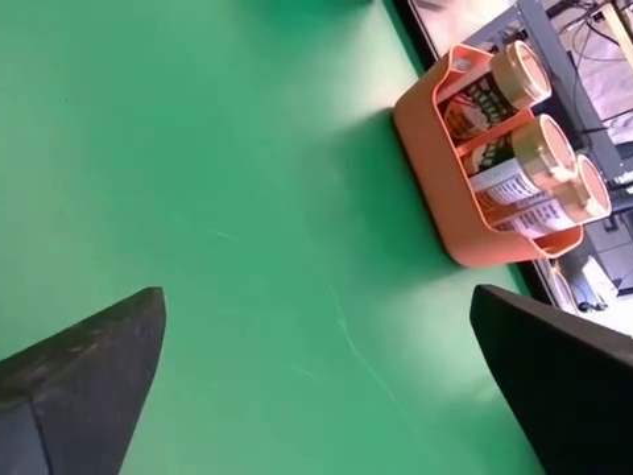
> Checking alignment with the tan-lidded jars located at (521, 137): does the arm go left or right?
Right.
> Determine the axial distance between the fingertips and the tan-lidded jars located at (521, 137). (in cm)
26 cm.
